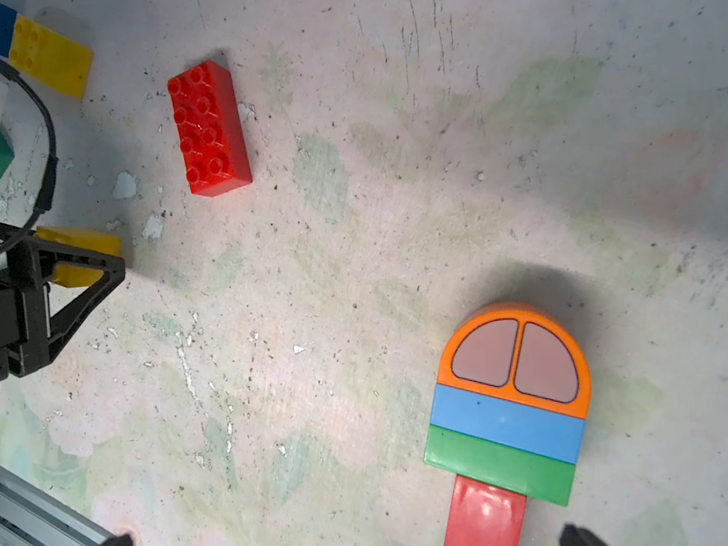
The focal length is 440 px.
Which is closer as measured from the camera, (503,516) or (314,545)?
(503,516)

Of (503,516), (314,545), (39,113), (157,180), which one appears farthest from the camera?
(39,113)

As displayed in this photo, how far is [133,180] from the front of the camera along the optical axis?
0.297 m

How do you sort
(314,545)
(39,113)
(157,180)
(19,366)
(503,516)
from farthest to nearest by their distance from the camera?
1. (39,113)
2. (157,180)
3. (314,545)
4. (19,366)
5. (503,516)

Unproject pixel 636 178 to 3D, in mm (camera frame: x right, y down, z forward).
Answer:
(121, -39, 209)

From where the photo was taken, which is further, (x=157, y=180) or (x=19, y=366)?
(x=157, y=180)

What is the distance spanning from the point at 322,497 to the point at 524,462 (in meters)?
0.127

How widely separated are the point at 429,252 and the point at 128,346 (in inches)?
8.79

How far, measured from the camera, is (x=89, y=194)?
310 mm

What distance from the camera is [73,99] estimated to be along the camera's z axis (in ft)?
1.020

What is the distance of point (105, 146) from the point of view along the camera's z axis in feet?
0.996

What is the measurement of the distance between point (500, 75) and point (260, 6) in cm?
14.4

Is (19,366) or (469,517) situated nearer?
(469,517)

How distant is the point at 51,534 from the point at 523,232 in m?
0.423

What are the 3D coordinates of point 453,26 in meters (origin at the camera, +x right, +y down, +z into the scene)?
(0.043, -0.114, 0.231)

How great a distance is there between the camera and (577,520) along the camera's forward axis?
0.221 m

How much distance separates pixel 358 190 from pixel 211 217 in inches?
3.94

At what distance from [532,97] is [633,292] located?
0.097 m

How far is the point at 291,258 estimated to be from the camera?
0.862ft

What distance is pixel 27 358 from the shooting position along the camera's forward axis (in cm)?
22.4

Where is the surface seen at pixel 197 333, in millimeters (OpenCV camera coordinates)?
(-112, 38, 287)

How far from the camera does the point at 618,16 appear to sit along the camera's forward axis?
210 mm

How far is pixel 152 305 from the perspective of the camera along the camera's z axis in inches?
11.71
